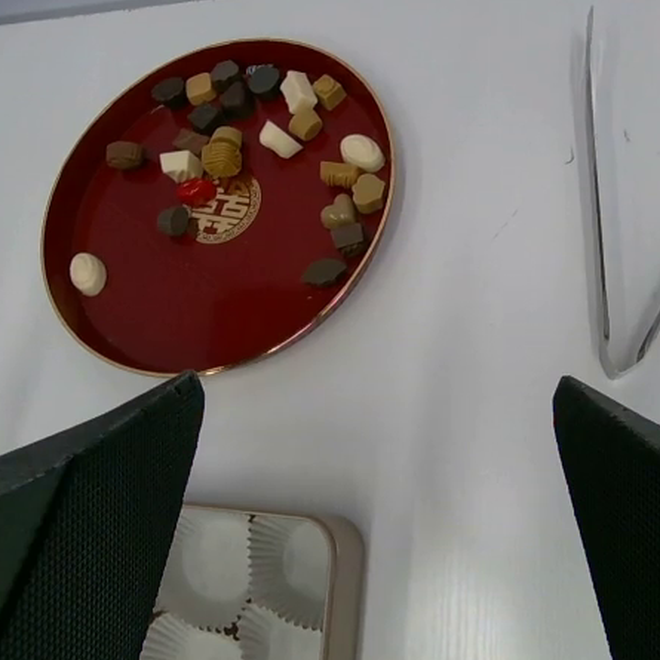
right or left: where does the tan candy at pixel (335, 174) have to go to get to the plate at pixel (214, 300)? Left.
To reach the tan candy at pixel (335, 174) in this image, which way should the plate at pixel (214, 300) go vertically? Up.
